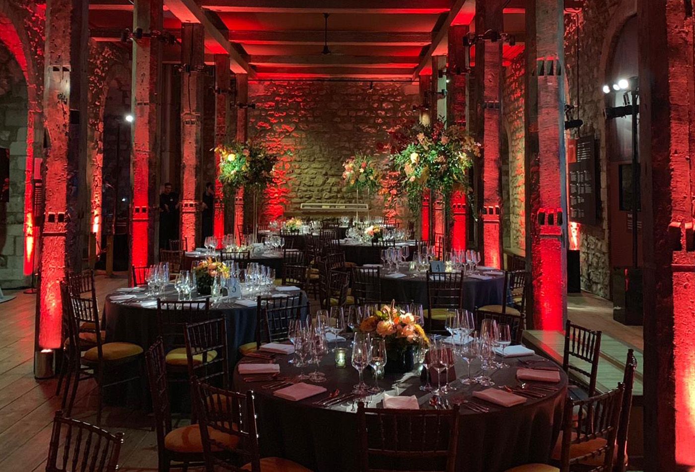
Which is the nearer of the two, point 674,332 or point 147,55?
point 674,332

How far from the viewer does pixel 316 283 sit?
9.16 meters

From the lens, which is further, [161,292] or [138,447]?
[161,292]

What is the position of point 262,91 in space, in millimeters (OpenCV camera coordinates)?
(-2324, -3951, 15133)

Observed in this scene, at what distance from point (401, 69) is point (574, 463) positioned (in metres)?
13.6

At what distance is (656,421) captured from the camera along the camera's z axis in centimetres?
291

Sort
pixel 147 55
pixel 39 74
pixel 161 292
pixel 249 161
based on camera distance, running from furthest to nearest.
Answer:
pixel 249 161 > pixel 39 74 > pixel 147 55 > pixel 161 292

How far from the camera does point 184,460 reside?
266 cm

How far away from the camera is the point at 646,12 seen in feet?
9.77

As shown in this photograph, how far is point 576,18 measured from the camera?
9.49 m

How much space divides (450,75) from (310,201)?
22.8 ft

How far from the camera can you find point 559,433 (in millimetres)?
2857

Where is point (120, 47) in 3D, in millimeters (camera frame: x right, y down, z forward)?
(-5067, -4203, 12367)

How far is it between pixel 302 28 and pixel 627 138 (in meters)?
7.03

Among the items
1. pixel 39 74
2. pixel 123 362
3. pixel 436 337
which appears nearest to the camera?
pixel 436 337

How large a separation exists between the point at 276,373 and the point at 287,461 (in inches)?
19.9

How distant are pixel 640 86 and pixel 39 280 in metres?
5.05

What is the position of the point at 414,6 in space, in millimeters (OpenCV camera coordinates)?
(1173, -4023, 9734)

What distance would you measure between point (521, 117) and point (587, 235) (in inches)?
169

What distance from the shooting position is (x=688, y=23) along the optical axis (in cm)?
283

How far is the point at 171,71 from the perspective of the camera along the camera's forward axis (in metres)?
14.9

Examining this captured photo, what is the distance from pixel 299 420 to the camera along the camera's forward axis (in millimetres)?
2420
